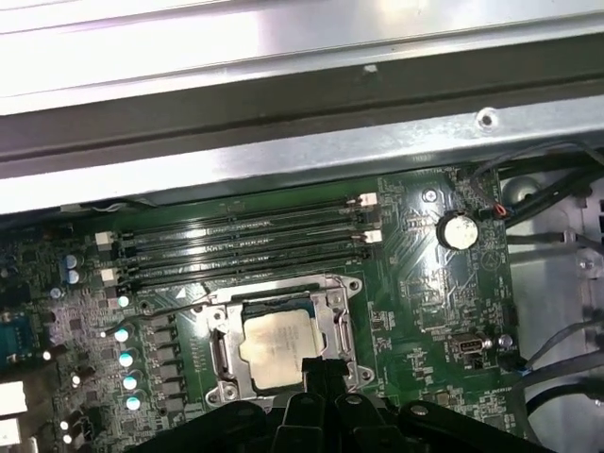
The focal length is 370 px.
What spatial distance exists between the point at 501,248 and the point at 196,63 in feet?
0.74

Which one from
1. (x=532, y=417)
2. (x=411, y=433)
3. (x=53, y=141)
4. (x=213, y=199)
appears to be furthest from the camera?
(x=532, y=417)

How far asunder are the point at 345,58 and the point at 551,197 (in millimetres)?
159

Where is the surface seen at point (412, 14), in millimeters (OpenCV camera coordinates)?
(72, -141, 241)

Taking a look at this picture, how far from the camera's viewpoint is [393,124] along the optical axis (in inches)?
2.94

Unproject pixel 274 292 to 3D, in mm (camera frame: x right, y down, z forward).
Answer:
(-17, 36, 224)

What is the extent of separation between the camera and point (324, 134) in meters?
0.07

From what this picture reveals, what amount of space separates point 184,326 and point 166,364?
0.081 ft

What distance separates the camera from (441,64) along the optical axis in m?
0.07

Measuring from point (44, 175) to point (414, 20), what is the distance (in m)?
0.24

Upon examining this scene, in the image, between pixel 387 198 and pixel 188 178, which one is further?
pixel 387 198

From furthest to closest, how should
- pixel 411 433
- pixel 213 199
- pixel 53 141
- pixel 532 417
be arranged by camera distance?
pixel 532 417
pixel 213 199
pixel 411 433
pixel 53 141

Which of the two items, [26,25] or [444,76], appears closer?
[444,76]

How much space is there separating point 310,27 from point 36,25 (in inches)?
6.85

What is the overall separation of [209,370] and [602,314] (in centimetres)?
25.7

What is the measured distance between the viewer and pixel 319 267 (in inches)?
8.86

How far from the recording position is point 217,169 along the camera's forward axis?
75 millimetres

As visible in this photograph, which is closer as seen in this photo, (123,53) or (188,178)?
(188,178)

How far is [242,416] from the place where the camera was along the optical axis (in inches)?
4.18

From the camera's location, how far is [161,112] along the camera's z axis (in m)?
0.07

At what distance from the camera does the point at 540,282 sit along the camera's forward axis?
0.24 metres

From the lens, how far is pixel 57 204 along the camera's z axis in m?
0.07

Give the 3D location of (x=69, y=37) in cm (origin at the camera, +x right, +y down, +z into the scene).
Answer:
(-14.9, -12.5, 23.7)
